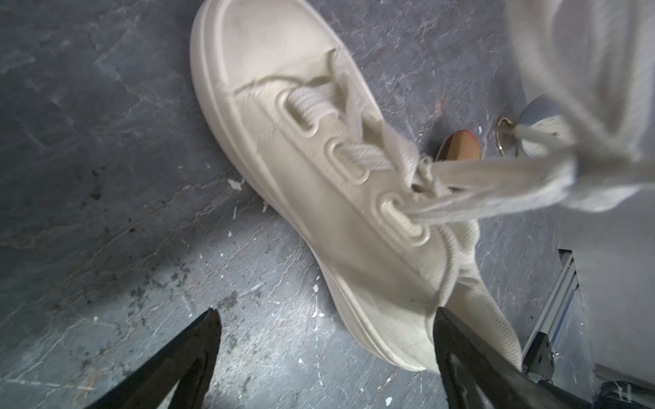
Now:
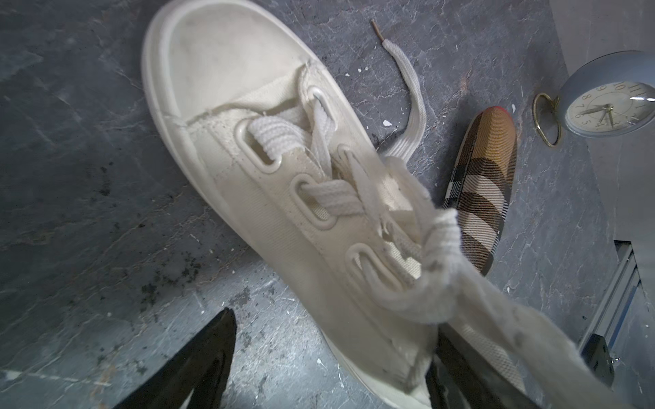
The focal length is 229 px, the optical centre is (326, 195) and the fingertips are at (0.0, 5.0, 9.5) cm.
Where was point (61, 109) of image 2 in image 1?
[53, 112]
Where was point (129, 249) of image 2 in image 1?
[119, 254]
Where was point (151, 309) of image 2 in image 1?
[139, 313]
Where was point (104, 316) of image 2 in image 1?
[91, 320]
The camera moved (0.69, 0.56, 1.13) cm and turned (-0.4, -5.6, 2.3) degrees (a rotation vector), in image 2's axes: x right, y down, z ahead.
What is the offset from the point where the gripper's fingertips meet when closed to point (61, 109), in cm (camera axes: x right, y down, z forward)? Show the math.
Match in image 1: (53, 112)
Lens distortion: small
With the camera's turn undone = (53, 112) rotated by (0.4, 5.6, -2.3) degrees = (98, 128)
Disparity in x = 98 - 61 = 37 px
Pixels from centre = 98 - 326 = -228 px
Depth = (focal length * move right - pixels from centre * move ahead) / disparity = (229 * 0.69 - (-228) * 1.13) / 37 = (158.01 - (-257.64)) / 37 = 415.65 / 37 = 11.2 cm
Right of the camera ~ -13.0 cm
Down from the camera ~ -3.9 cm
Offset = (right, down, depth) - fingertips = (-13.0, -3.9, 11.2) - (0.0, 5.0, 9.5) = (-13.0, -8.9, 1.7) cm
Between the fingers? no
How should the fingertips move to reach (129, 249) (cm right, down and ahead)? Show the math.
Match in image 1: (119, 254)
Lens distortion: small
With the camera's turn undone = (119, 254) rotated by (0.4, 5.6, -2.3) degrees = (159, 255)
Disparity in x = 159 - 129 = 30 px
Pixels from centre = 159 - 326 = -167 px
Depth = (focal length * move right - pixels from centre * move ahead) / disparity = (229 * 0.69 - (-167) * 1.13) / 30 = (158.01 - (-188.71)) / 30 = 346.72 / 30 = 11.6 cm
Right of the camera = (x - centre x) * depth / focal length = (129 - 326) * 11.6 / 229 = -10.0 cm
Down from the camera = (y - centre y) * depth / focal length = (249 - 195) * 11.6 / 229 = 2.7 cm
Offset = (right, down, depth) - fingertips = (-10.0, 2.7, 11.6) - (0.0, 5.0, 9.5) = (-10.0, -2.3, 2.1) cm
Between the fingers? no
